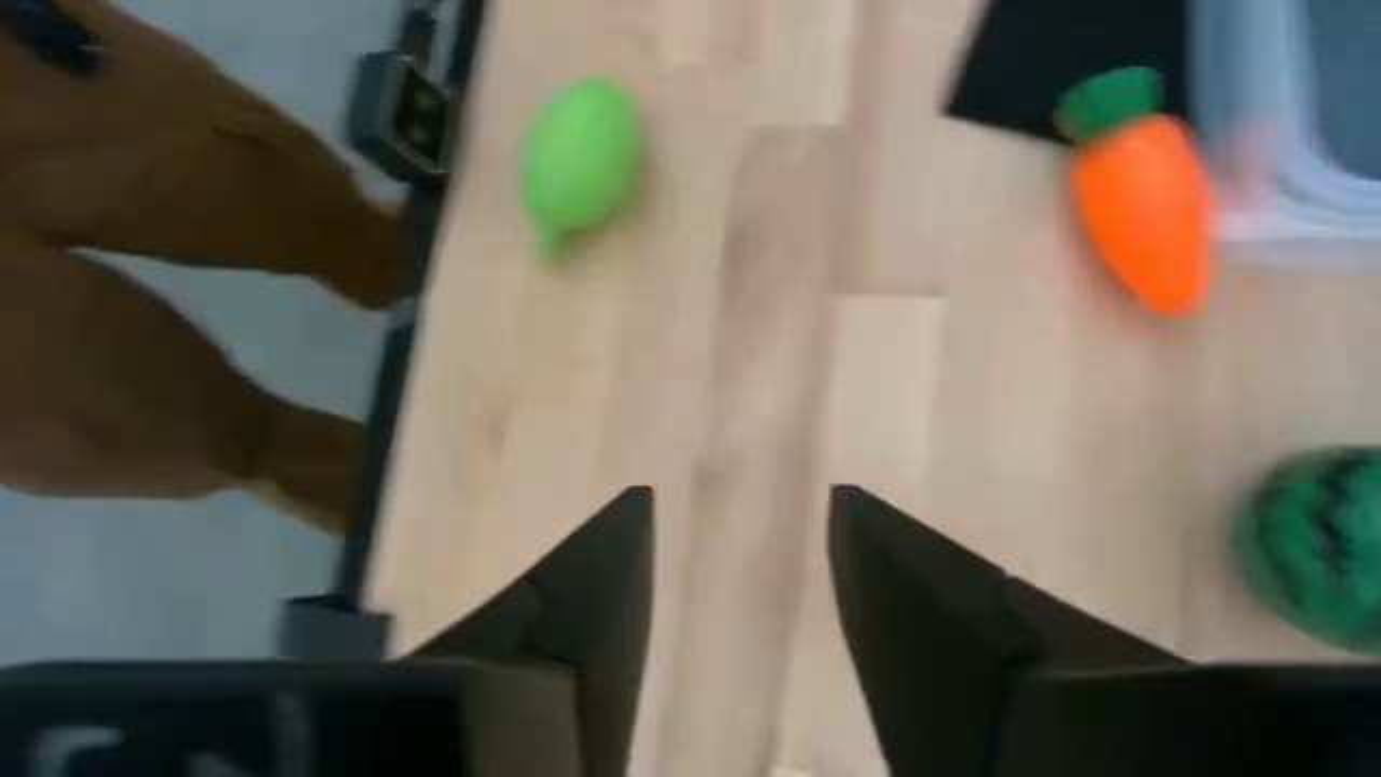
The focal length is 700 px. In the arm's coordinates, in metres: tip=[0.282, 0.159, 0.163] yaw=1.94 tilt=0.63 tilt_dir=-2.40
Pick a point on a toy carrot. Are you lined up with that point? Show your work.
Toy carrot: pixel (1144, 195)
Spot straight below the gripper: (828, 535)
Offset right in the picture ≈ 0.114 m
Offset up in the picture ≈ 0.112 m
Picture right, in the arm's axes = (cos(yaw), sin(yaw)) = (cos(1.94), sin(1.94)) = (-0.361, 0.933)
Picture up, in the arm's axes = (-sin(yaw), cos(yaw)) = (-0.933, -0.361)
Move = offset right × picture right + offset up × picture up = 0.114 × (-0.361, 0.933) + 0.112 × (-0.933, -0.361) = (-0.146, 0.066) m
Target = tip + move = (0.282, 0.159) + (-0.146, 0.066) = (0.136, 0.225) m
Distance to move = √((-0.146)² + 0.066²) = 0.160 m
Lined up (within 0.02 m)? 0.160 ≥ 0.02, so no
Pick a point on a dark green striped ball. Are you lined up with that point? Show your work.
Dark green striped ball: pixel (1306, 542)
Spot straight below the gripper: (828, 535)
Offset right in the picture ≈ 0.136 m
Offset up in the picture ≈ -0.004 m
Picture right, in the arm's axes = (cos(yaw), sin(yaw)) = (cos(1.94), sin(1.94)) = (-0.361, 0.933)
Picture up, in the arm's axes = (-sin(yaw), cos(yaw)) = (-0.933, -0.361)
Move = offset right × picture right + offset up × picture up = 0.136 × (-0.361, 0.933) + (-0.004) × (-0.933, -0.361) = (-0.045, 0.128) m
Target = tip + move = (0.282, 0.159) + (-0.045, 0.128) = (0.237, 0.287) m
Distance to move = √((-0.045)² + 0.128²) = 0.136 m
Lined up (within 0.02 m)? 0.136 ≥ 0.02, so no
